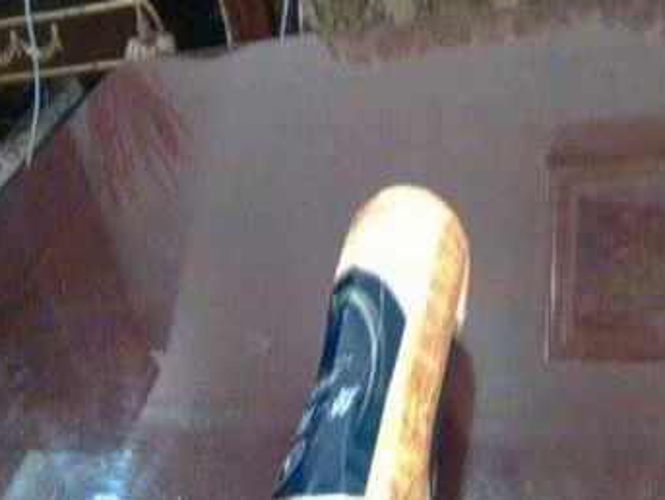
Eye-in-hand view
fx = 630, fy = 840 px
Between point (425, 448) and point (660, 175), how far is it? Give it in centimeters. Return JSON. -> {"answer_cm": 24.2}
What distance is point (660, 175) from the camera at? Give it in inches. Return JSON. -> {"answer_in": 14.9}
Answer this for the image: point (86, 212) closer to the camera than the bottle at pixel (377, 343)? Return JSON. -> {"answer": false}
